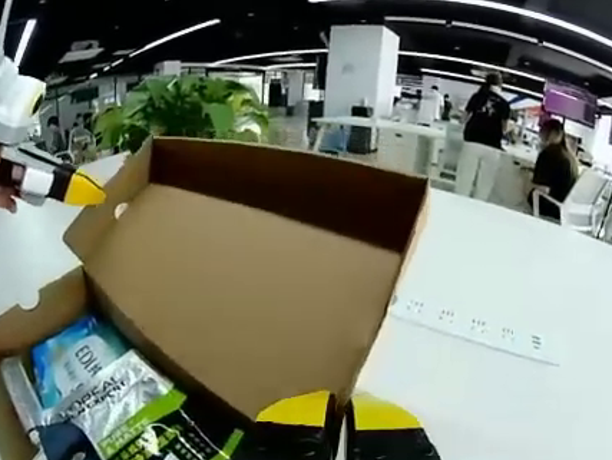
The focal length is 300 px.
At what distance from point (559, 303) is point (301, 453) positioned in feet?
1.593

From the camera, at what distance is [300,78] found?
18.561 feet

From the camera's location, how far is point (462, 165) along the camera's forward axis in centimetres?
240.7

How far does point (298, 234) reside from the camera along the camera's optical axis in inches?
8.26

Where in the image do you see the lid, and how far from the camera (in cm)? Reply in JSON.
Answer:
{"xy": [254, 277], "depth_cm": 19.7}

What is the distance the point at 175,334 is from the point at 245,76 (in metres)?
6.607

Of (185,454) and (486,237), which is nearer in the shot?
(185,454)

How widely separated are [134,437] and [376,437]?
0.150m

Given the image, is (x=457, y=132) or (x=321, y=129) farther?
(x=321, y=129)

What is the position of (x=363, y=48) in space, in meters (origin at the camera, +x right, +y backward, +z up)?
(0.927, -4.647, 3.273)

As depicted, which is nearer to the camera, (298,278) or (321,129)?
(298,278)

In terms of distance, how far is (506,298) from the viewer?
0.362 m

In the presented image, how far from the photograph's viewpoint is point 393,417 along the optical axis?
0.082m

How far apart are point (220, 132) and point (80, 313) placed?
0.356 metres

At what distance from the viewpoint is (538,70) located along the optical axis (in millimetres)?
4235

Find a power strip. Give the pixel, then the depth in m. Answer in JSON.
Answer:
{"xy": [469, 327], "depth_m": 0.314}

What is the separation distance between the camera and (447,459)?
0.169 metres

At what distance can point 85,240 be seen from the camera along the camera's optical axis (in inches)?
10.24

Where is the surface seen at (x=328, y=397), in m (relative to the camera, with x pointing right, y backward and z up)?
(0.007, -0.099, -0.061)
